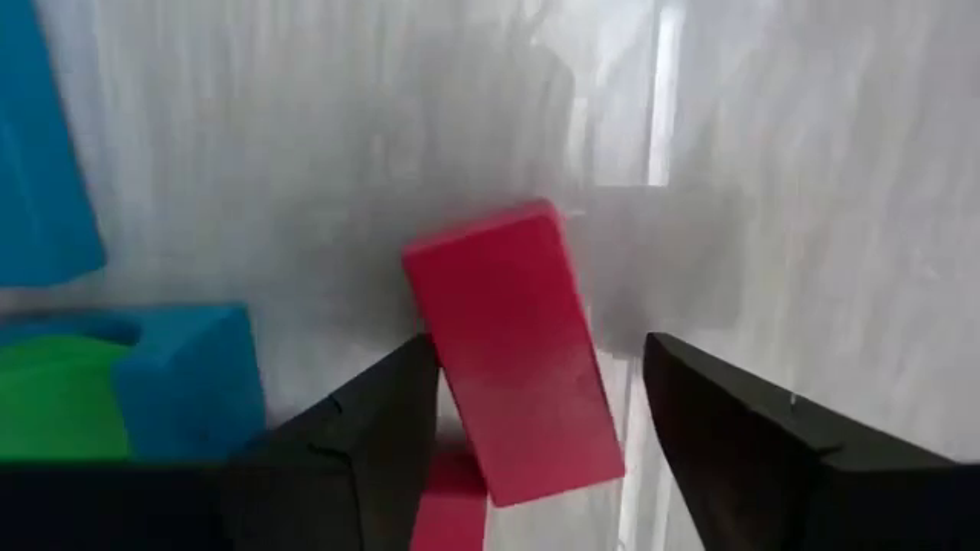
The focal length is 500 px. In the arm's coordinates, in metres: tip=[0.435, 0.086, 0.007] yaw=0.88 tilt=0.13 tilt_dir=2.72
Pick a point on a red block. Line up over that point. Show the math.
Red block: at (513, 352)
Spot straight below the gripper: (539, 360)
Error right in the image ≈ -0.006 m
Error up in the image ≈ 0.007 m
Image right, in the arm's axes = (cos(yaw), sin(yaw)) = (cos(0.88), sin(0.88)) = (0.637, 0.771)
Image up, in the arm's axes = (-sin(yaw), cos(yaw)) = (-0.771, 0.637)
Move = error right × image right + error up × image up = -0.006 × (0.637, 0.771) + 0.007 × (-0.771, 0.637) = (-0.009, 0.000) m
New position = tip + move = (0.435, 0.086) + (-0.009, 0.000) = (0.426, 0.086) m
Length of the move = √((-0.009)² + 0.000²) = 0.009 m
Lined up before moving (within 0.02 m)? 0.009 < 0.02, so yes
